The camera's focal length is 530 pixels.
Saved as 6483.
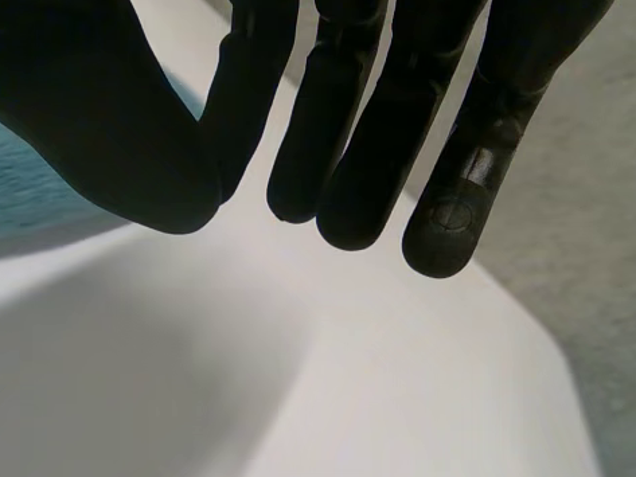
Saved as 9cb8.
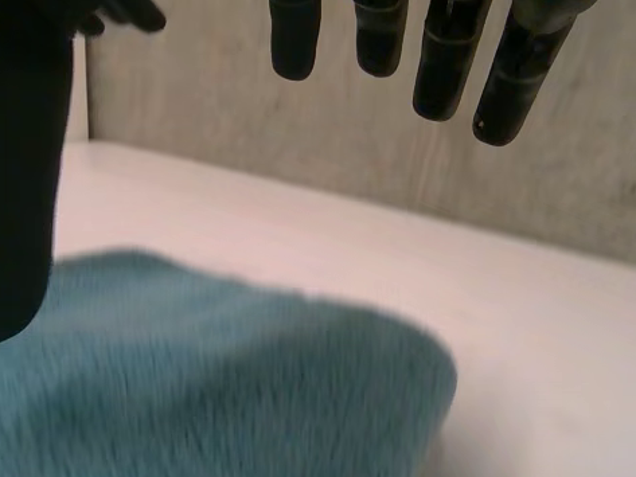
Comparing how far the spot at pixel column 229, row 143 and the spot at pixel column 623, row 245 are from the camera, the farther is the spot at pixel column 229, row 143.
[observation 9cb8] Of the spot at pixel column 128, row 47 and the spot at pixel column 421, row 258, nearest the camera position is the spot at pixel column 421, row 258.
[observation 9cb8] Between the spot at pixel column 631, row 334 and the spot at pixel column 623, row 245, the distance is 0.154 m.
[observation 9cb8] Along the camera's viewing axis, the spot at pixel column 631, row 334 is 0.446 m out.
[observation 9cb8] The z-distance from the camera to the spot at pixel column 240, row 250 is 0.506 m.
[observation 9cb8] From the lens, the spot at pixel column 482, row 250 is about 0.567 m away.
